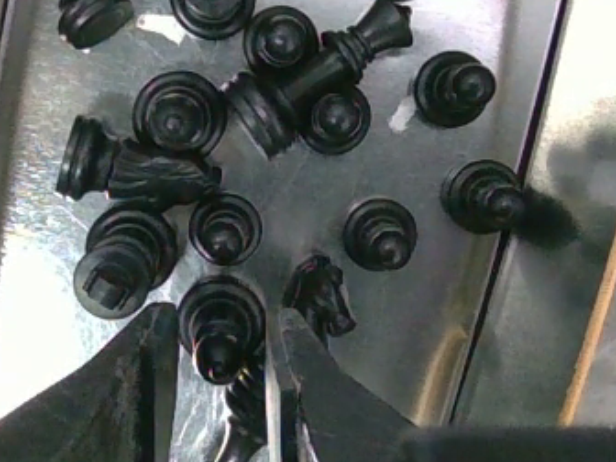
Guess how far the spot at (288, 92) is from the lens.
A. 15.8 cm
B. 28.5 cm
A
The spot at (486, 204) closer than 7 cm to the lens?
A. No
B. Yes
A
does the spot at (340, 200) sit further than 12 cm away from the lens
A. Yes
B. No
A
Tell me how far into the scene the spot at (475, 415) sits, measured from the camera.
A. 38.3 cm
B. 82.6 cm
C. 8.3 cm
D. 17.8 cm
D
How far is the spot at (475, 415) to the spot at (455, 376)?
1.0 cm
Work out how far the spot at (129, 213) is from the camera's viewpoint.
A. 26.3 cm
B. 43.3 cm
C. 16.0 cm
C
